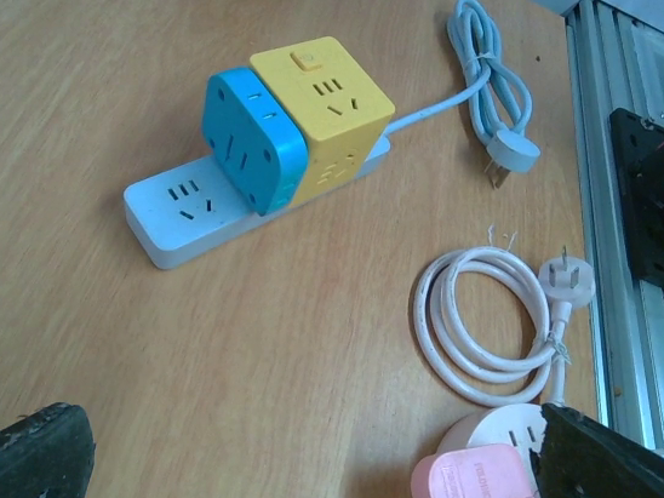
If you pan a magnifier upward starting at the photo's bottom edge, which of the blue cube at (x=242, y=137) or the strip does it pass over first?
The strip.
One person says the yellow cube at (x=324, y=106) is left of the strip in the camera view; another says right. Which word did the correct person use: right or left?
Right.
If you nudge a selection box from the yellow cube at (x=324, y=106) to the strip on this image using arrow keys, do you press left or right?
Left.
